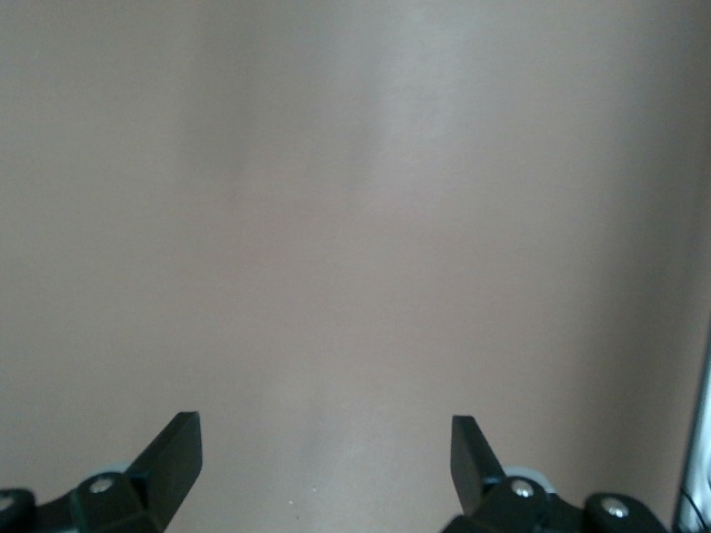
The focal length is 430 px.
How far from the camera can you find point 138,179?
0.36m

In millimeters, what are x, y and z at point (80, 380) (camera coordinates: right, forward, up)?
(-232, 355, -94)

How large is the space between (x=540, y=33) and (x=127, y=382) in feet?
1.54

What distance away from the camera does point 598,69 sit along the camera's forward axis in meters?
0.38

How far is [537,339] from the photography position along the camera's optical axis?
1.261ft

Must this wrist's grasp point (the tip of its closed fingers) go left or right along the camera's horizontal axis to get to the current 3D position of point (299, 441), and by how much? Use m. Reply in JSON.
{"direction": "left", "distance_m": 0.040}

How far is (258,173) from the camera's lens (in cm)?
36.3

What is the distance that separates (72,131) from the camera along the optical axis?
35.1 cm

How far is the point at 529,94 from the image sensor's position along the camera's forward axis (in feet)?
1.24

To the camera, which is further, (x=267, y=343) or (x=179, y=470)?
(x=267, y=343)

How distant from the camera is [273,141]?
36.3 centimetres

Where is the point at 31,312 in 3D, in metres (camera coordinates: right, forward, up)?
(-0.270, 0.352, -0.037)

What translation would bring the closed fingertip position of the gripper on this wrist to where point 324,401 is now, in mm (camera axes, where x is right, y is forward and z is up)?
(-18, 208, -56)

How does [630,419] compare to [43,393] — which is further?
[630,419]

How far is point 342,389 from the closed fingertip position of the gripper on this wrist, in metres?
0.21

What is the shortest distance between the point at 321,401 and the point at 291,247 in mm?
136

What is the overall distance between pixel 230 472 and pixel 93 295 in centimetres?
18.9

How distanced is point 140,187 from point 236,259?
0.325ft

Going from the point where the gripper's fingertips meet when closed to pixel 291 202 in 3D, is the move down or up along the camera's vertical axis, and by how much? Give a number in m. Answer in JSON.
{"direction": "up", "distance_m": 0.115}

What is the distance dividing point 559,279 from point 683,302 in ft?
0.40

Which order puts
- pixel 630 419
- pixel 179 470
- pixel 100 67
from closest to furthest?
1. pixel 179 470
2. pixel 100 67
3. pixel 630 419

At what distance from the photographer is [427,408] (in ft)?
1.24

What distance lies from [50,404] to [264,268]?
0.21 m

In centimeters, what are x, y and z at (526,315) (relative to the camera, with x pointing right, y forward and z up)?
(15.0, 38.3, -4.3)

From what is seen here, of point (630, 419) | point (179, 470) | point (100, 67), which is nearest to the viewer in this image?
point (179, 470)

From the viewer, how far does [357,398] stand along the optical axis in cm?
37.4
